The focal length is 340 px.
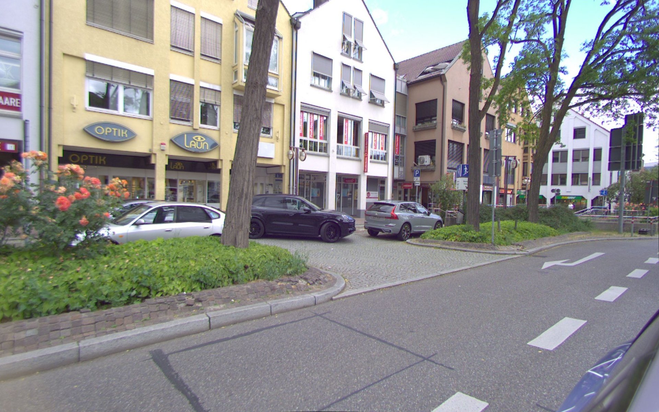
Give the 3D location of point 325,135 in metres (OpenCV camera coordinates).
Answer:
(0.03, -4.43, 23.50)

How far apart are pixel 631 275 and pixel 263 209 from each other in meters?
10.6

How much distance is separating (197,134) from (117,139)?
3480 mm

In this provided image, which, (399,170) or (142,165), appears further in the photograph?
(399,170)

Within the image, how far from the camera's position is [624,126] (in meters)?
18.7

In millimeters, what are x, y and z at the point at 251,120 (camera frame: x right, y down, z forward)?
(-1479, -1573, 6806)

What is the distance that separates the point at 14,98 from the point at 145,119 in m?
4.40

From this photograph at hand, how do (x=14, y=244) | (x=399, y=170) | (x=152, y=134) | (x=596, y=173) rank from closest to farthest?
(x=14, y=244) < (x=152, y=134) < (x=399, y=170) < (x=596, y=173)

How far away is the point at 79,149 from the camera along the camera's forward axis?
15.2m

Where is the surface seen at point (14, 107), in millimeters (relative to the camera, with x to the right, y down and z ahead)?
(-11567, -3405, 12708)

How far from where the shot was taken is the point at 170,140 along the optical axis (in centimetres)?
1629

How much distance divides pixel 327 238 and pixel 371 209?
311 cm

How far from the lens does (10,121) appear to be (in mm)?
12534

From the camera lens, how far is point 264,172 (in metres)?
22.3

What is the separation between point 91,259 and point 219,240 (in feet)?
7.79

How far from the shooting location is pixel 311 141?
2304 cm

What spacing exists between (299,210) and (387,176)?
15.5 metres

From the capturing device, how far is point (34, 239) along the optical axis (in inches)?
172

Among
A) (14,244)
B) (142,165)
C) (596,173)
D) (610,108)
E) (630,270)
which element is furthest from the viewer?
(596,173)

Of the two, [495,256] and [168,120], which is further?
[168,120]

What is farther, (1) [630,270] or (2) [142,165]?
(2) [142,165]

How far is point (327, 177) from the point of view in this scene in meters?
23.0

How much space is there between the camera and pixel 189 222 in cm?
886
